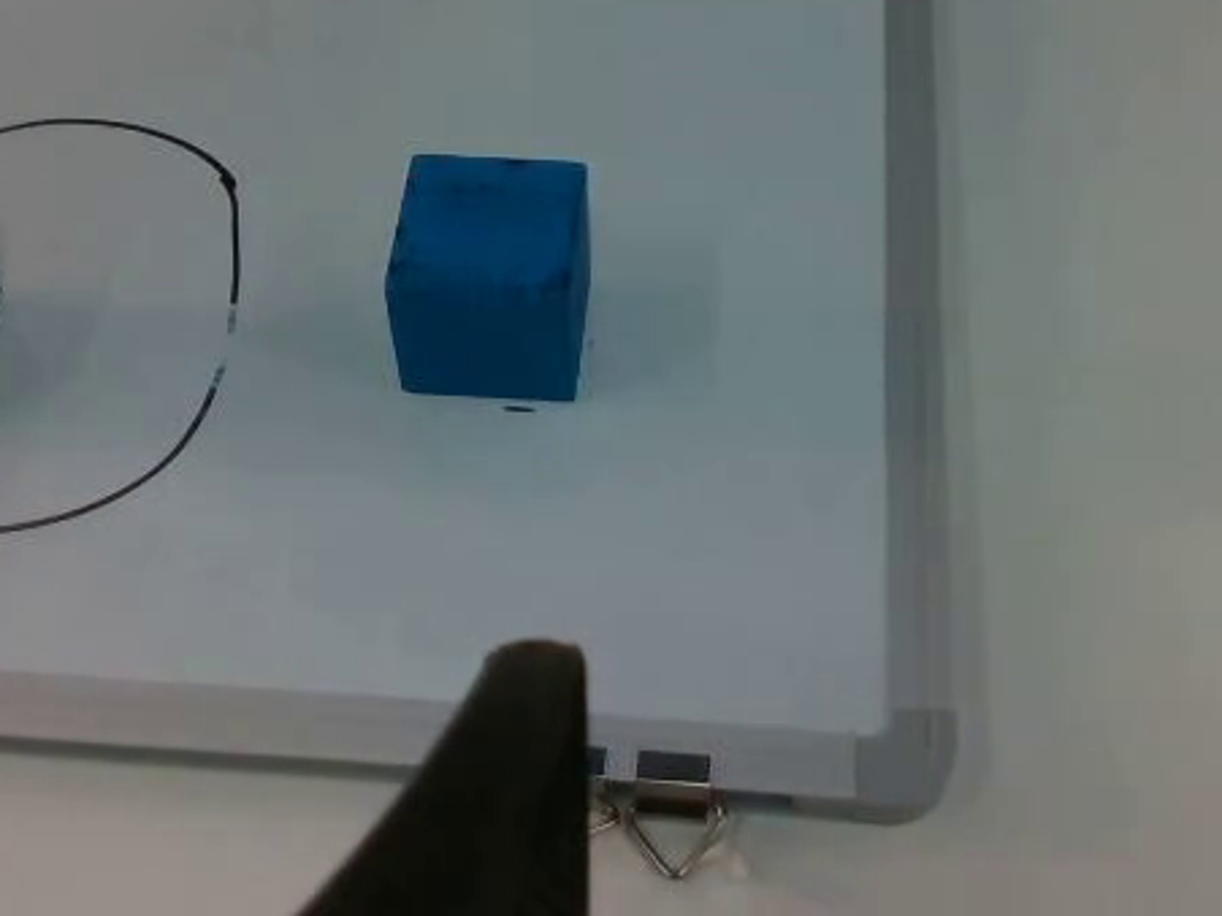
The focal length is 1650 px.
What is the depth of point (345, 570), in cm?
43.3
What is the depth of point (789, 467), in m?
0.451
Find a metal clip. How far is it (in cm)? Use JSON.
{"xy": [670, 806], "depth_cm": 39.4}
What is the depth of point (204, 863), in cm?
39.0
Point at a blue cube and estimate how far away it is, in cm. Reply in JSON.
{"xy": [489, 277], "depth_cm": 43.1}
